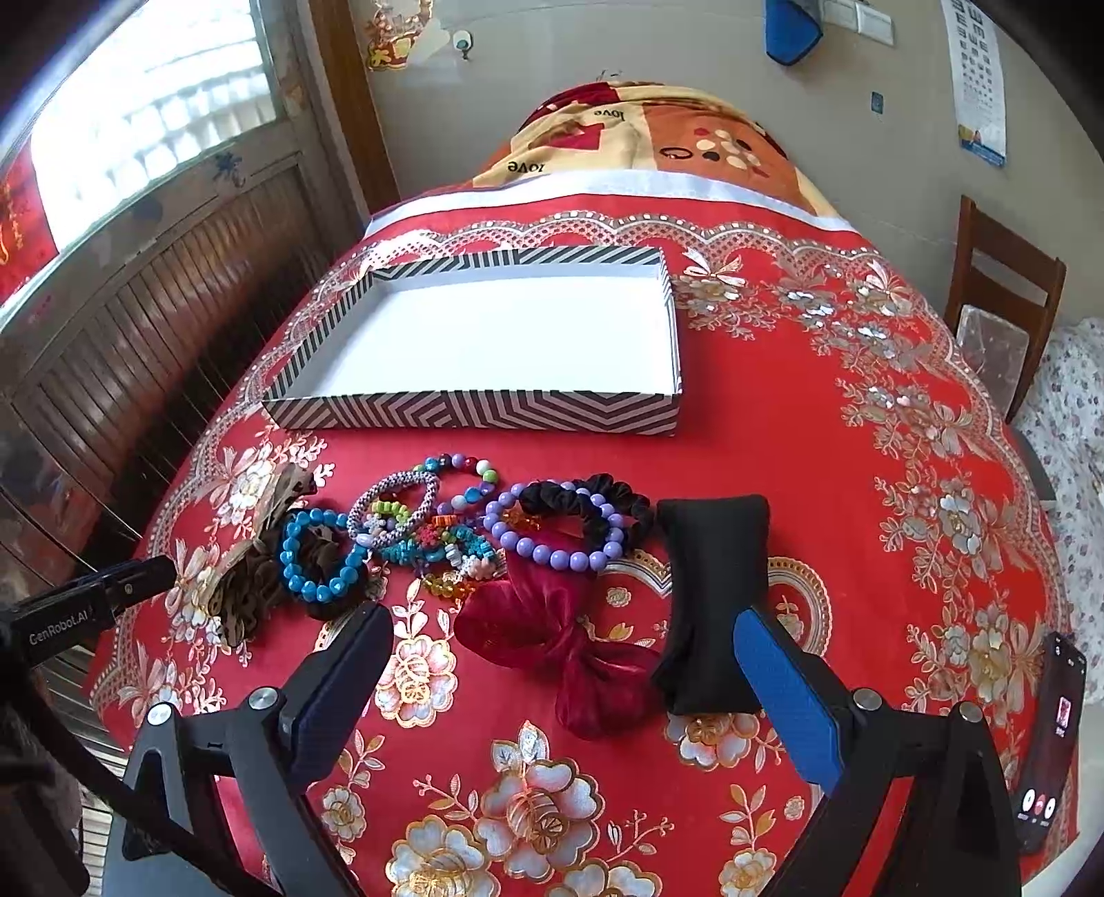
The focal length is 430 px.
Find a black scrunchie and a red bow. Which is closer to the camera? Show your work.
Black scrunchie: pixel (634, 506), depth ≈ 23.0 cm
Red bow: pixel (519, 624), depth ≈ 18.5 cm
Compare the depths: 18.5 < 23.0
Closer to the camera: red bow
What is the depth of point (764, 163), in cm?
45.8
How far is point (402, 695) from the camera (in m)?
0.190
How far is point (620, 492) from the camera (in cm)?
23.4
